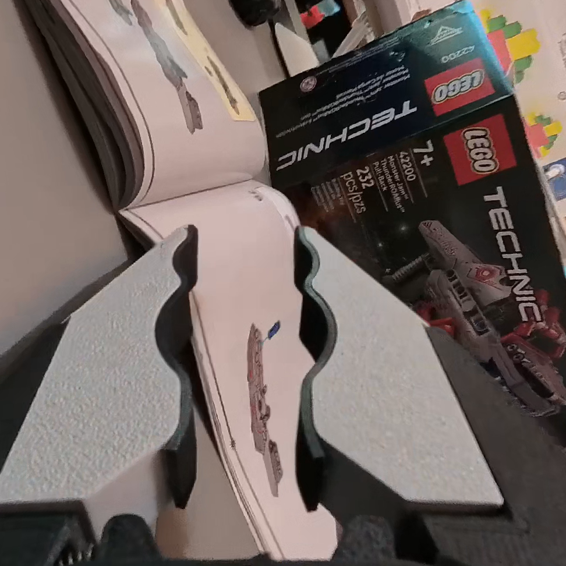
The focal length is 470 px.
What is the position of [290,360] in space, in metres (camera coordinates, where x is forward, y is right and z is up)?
(0.240, 0.002, -0.039)

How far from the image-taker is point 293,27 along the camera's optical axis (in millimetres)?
516

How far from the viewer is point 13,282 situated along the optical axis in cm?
11.1

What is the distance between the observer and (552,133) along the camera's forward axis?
1.295ft

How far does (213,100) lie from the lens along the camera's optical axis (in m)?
0.206

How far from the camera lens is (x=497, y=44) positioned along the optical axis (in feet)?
1.247

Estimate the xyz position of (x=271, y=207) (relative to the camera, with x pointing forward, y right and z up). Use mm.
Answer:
(241, -8, 39)

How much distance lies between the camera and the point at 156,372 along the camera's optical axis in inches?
3.18

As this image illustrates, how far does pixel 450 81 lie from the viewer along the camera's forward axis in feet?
0.876

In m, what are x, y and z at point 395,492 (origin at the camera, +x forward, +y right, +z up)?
(0.066, 0.015, -0.028)

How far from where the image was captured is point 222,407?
17.2 centimetres

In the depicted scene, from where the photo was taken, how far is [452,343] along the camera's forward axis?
93 millimetres
